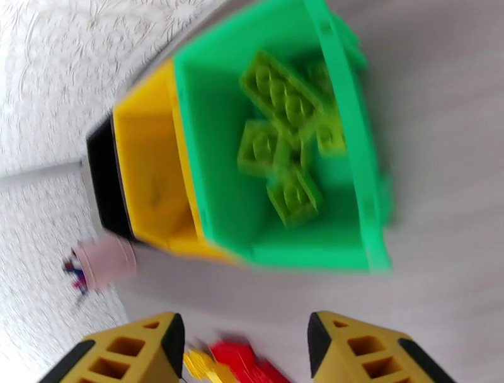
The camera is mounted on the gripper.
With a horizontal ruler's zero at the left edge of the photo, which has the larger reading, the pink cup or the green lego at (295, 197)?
the green lego
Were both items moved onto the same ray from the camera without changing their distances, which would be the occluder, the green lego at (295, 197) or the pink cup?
the green lego
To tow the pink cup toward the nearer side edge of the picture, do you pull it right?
no
